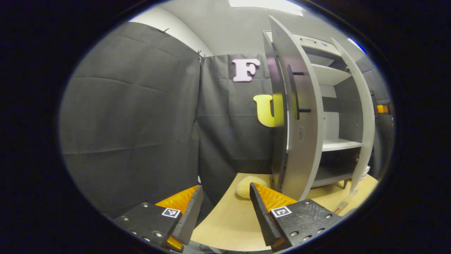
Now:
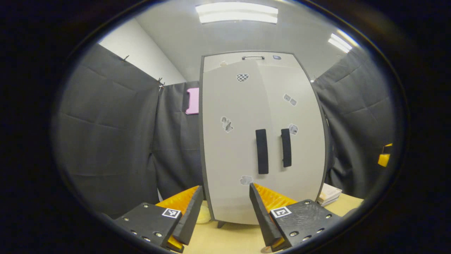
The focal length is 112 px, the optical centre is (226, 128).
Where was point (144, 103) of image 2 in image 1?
[187, 69]
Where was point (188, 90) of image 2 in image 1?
[233, 60]
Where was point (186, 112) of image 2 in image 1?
[234, 79]
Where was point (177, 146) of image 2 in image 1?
[225, 112]
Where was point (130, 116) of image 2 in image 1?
[174, 80]
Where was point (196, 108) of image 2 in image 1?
[244, 76]
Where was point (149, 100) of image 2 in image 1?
[191, 67]
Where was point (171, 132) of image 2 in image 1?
[218, 98]
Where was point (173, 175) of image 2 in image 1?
[218, 143]
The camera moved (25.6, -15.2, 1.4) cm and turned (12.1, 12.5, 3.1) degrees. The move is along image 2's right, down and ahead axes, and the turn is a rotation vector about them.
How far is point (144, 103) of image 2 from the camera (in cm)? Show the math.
Same point in image 1: (187, 69)
Lens distortion: too large to triangulate
Depth ≈ 102.8 cm
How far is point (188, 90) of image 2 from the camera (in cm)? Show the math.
Same point in image 1: (233, 60)
Lens distortion: too large to triangulate
Depth ≈ 131.7 cm
